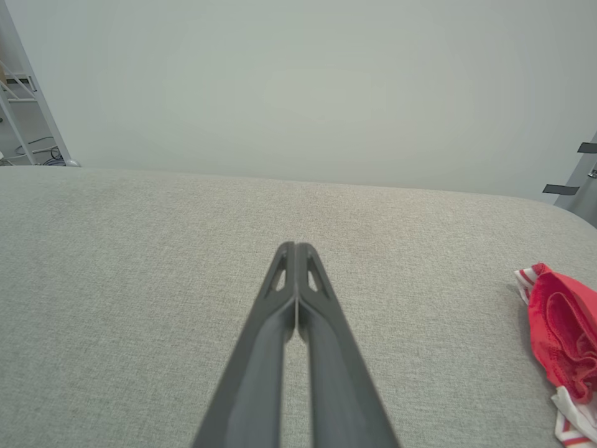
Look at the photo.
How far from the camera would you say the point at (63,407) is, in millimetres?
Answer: 203mm
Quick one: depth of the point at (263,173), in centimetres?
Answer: 72.0cm
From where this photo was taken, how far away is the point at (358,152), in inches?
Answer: 25.6in
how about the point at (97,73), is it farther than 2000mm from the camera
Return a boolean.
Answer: False
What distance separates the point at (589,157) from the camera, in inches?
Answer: 23.2in
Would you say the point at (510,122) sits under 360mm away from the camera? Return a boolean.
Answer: False
